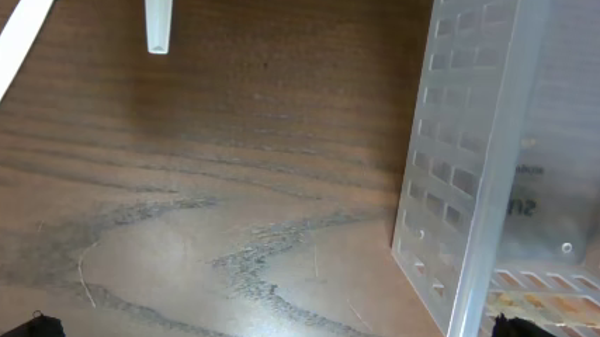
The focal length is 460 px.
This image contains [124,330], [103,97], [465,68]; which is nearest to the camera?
[465,68]

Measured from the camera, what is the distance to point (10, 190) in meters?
0.19

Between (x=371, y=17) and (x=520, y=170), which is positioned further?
(x=520, y=170)

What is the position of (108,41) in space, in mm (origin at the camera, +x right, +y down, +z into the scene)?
(-78, -52, 184)

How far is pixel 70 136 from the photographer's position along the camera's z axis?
188 millimetres

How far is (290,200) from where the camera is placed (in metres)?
0.21

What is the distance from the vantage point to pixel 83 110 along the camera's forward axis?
18.7cm

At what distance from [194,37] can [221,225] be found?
0.08 metres

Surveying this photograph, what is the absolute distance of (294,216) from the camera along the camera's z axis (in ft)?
0.69

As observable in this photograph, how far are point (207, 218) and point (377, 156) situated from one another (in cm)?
8.2

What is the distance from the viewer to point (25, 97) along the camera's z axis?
0.18 m

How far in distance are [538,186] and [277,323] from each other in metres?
0.14

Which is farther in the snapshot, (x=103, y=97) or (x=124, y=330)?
(x=124, y=330)

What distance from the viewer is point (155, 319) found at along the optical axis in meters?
0.21

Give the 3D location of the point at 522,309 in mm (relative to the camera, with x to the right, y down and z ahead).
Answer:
(91, 58, 190)

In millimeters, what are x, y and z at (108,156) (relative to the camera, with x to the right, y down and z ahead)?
(-82, -5, 192)

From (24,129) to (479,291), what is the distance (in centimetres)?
18.2

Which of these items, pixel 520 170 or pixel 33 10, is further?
pixel 520 170

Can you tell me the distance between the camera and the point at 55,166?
18.9 centimetres

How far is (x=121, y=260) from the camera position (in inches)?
7.93

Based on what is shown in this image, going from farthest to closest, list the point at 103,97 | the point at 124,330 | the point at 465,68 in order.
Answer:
the point at 124,330, the point at 103,97, the point at 465,68

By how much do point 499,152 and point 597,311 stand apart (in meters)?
0.12
